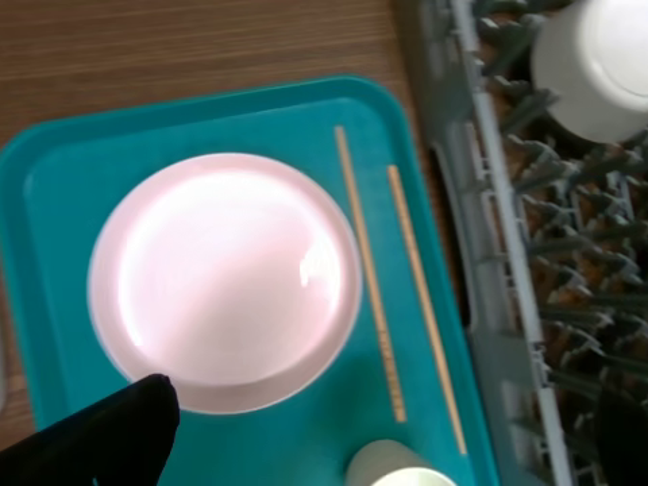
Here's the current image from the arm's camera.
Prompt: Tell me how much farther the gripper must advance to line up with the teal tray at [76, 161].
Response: Only counting the approach direction, the teal tray at [76, 161] is forward of the fingertip plane by 24.3 centimeters.

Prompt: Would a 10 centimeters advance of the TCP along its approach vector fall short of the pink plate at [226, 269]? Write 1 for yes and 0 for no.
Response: 1

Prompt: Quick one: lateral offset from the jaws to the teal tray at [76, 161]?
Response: Seen from the wrist camera, the teal tray at [76, 161] is offset from the fingertips by 22.9 centimeters left.

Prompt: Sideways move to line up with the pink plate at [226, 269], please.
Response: Relative to the jaws, the side-to-side position of the pink plate at [226, 269] is 12.1 centimeters left.

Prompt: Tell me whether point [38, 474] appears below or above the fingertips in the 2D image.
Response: In the 2D image, point [38, 474] is below the fingertips.

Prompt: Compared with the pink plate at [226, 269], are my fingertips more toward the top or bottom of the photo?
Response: The fingertips are closer to the bottom edge than the pink plate at [226, 269].

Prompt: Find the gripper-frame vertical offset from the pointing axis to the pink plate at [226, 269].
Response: For the arm to point straight at the pink plate at [226, 269], its up/down shift in the gripper's own frame is 9.0 centimeters down.

